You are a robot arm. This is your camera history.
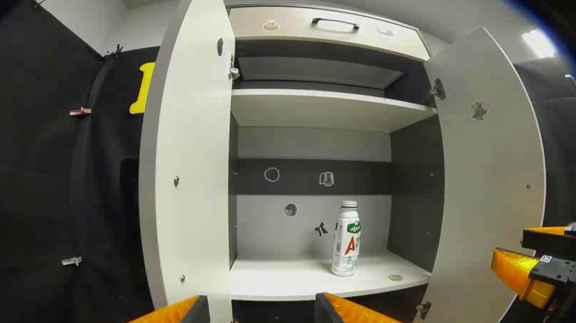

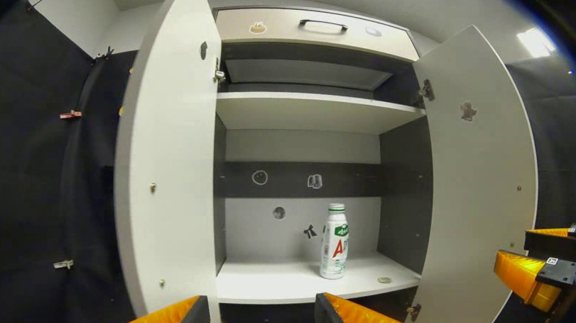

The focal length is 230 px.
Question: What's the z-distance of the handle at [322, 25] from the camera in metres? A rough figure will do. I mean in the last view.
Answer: approx. 0.47 metres

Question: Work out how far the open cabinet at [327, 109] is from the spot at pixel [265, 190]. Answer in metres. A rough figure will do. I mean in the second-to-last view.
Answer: approx. 0.32 metres

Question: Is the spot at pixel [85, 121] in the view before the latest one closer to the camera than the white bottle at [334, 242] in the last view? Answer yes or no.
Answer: no

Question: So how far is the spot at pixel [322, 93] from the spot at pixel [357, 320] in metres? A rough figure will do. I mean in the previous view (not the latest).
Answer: approx. 0.45 metres

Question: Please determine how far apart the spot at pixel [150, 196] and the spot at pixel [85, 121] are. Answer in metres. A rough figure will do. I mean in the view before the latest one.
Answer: approx. 1.02 metres

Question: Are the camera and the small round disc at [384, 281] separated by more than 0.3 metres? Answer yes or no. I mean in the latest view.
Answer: yes

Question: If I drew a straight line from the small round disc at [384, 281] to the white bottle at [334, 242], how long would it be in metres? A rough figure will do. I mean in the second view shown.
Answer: approx. 0.17 metres

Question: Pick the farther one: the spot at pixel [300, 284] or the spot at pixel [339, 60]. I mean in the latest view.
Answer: the spot at pixel [339, 60]

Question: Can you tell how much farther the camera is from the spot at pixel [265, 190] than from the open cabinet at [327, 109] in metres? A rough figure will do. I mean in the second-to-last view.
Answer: approx. 0.12 metres

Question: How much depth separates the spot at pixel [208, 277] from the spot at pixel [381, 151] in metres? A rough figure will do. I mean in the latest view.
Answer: approx. 0.41 metres

